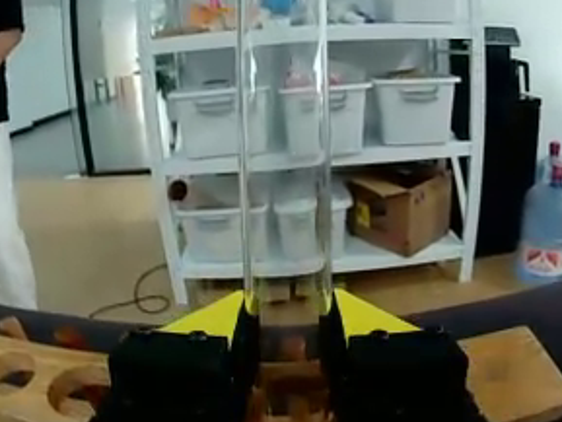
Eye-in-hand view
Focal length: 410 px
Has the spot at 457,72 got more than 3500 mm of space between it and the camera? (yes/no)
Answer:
No
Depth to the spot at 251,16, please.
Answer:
8.8 cm
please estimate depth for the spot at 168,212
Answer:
144.5 cm
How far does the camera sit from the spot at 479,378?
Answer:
9.9 cm
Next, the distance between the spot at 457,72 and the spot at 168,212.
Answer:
133.6 cm
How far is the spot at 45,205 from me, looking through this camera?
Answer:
274.4 cm
